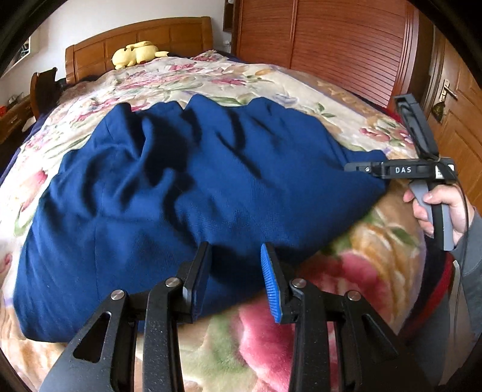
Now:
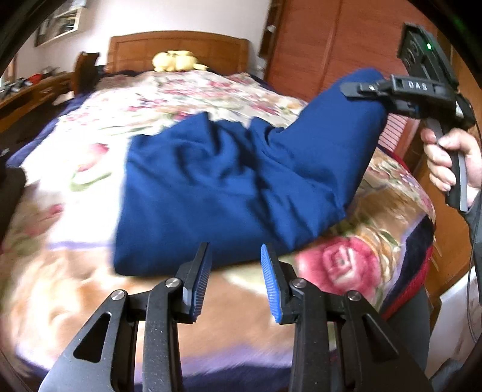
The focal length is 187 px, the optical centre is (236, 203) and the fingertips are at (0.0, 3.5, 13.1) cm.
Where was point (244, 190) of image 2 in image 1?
[147, 210]
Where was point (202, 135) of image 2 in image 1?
[121, 133]
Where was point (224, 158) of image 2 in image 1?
[140, 159]
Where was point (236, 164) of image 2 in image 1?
[143, 168]
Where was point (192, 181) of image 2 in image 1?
[94, 209]
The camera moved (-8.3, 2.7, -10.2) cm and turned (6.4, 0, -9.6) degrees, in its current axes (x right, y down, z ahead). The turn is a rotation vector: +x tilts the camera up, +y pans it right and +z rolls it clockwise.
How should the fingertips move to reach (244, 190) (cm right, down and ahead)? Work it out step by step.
In image 1: (147, 210)
Lens distortion: small
Without the rotation = (147, 210) rotated by (-6.4, 0, 9.6) degrees = (145, 216)
Shift in x = 145 - 244 = -99 px
Pixels from centre = 145 - 236 = -91 px
Depth = (focal length × move right - pixels from centre × move ahead) / shift = (187 × (-8.3) - (-91) × (-10.2)) / (-99) = (-1552.1 - 928.2) / (-99) = -2480.3 / (-99) = 25.1 cm
Right of the camera = (x - centre x) × depth / focal length = (244 - 236) × 25.1 / 187 = 1.1 cm
Down from the camera = (y - centre y) × depth / focal length = (190 - 203) × 25.1 / 187 = -1.7 cm
From the fingertips = (right, down, depth) - fingertips = (1.1, -1.7, 25.1) - (0.0, 3.5, 13.1) = (1.1, -5.2, 12.0) cm
Between the fingers? no
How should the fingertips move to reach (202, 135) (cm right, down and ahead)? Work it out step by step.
In image 1: (121, 133)
Lens distortion: too large to triangulate
Estimated depth ≈ 33.0 cm
Right of the camera ≈ -6.3 cm
Down from the camera ≈ -12.8 cm
From the fingertips = (right, down, depth) - fingertips = (-6.3, -12.8, 33.0) - (0.0, 3.5, 13.1) = (-6.3, -16.3, 19.9) cm
Between the fingers? no
